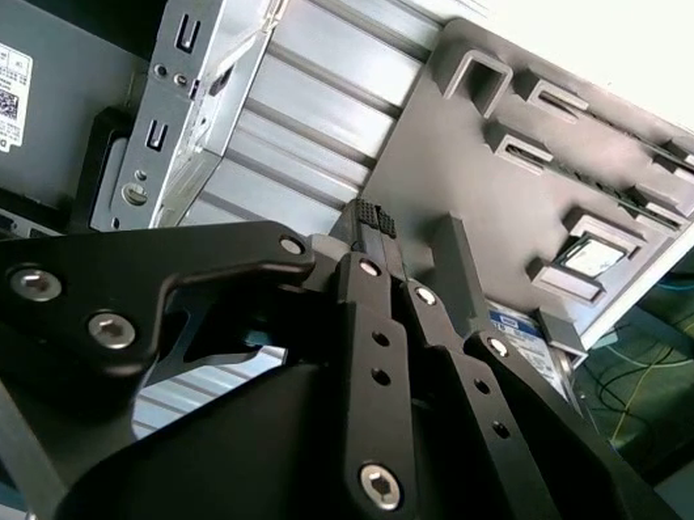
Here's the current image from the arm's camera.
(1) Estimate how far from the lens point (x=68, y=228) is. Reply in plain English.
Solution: Roughly 0.210 metres.
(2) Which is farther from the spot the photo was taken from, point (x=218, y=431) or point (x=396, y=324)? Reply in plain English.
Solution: Point (x=396, y=324) is further away.
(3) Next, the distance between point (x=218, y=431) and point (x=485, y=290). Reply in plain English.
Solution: Approximately 0.368 metres.
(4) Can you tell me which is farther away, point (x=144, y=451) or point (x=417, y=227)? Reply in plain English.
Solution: Point (x=417, y=227) is farther.
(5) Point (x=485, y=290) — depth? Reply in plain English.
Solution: It's about 0.414 metres away.
